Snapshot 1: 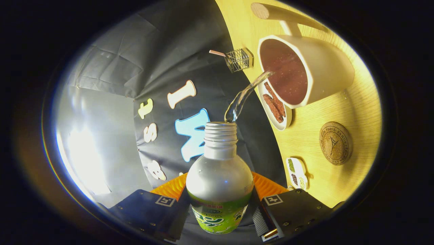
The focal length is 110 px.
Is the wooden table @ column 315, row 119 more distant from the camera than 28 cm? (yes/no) no
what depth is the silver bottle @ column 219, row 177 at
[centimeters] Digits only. 7.8
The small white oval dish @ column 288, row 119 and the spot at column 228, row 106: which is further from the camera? spot at column 228, row 106
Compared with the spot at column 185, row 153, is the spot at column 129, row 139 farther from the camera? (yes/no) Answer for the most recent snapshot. yes
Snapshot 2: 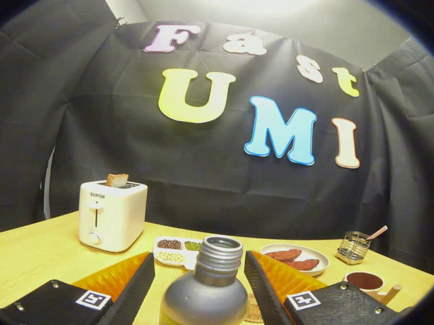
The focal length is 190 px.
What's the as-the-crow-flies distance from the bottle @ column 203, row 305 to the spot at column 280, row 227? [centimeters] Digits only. 69.6
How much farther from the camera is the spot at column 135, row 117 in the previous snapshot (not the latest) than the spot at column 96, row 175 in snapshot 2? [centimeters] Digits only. 47.1
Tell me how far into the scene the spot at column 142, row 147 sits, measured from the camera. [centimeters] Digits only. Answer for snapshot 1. 97.9
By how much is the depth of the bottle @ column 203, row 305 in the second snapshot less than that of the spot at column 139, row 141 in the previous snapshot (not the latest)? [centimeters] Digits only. 93.2
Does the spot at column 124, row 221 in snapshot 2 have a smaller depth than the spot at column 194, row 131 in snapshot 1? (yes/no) yes
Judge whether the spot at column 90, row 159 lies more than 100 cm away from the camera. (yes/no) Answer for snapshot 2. no
